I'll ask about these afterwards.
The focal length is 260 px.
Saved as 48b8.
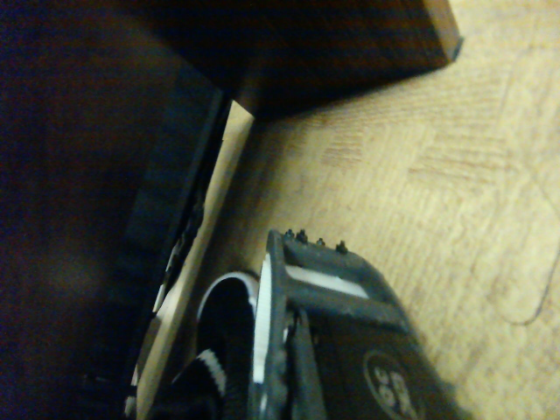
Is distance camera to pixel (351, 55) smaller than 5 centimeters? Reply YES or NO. NO
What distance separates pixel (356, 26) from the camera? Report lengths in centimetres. 8.3 centimeters
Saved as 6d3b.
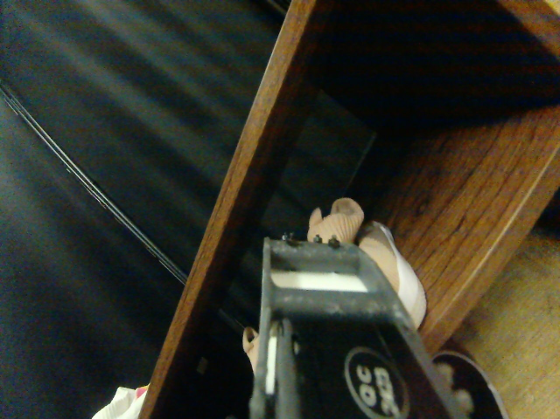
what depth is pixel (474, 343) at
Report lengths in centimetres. 20.6 centimeters
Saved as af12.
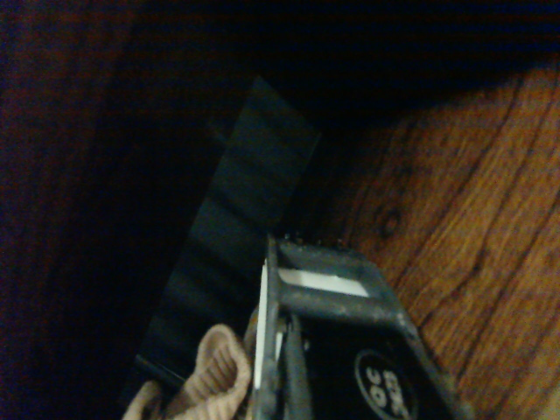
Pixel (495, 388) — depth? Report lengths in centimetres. 6.3 centimeters
